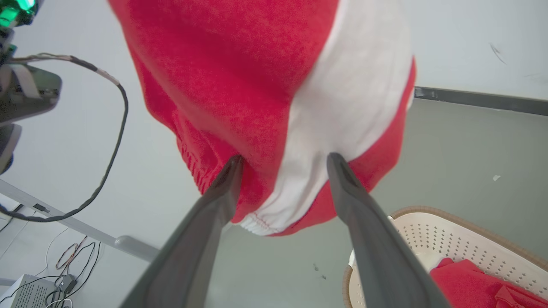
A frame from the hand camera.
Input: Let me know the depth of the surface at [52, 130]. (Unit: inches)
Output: 16.7
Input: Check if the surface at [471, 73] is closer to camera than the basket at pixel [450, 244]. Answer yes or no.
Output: No
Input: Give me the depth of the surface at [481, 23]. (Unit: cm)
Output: 48.1
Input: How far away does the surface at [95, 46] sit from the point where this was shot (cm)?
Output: 40.9
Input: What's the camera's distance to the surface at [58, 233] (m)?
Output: 1.346
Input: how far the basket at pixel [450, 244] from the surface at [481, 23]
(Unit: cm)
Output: 52.2
